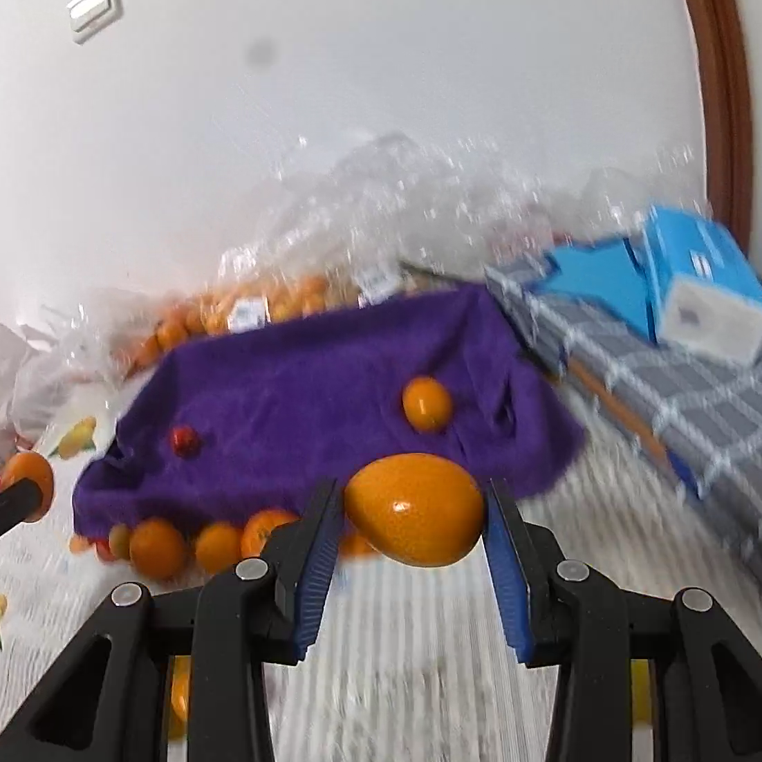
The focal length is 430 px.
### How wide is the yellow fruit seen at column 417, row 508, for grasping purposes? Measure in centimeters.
The yellow fruit seen at column 417, row 508 measures 3.7 cm across.

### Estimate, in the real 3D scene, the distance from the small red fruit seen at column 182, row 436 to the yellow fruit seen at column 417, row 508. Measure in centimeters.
The distance from the small red fruit seen at column 182, row 436 to the yellow fruit seen at column 417, row 508 is 27.2 cm.

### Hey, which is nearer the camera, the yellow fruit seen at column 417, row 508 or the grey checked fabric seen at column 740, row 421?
Looking at the yellow fruit seen at column 417, row 508 and the grey checked fabric seen at column 740, row 421, the camera sits closer to the yellow fruit.

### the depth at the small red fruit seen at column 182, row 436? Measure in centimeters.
The distance between the lens and the small red fruit seen at column 182, row 436 is 30.2 cm.

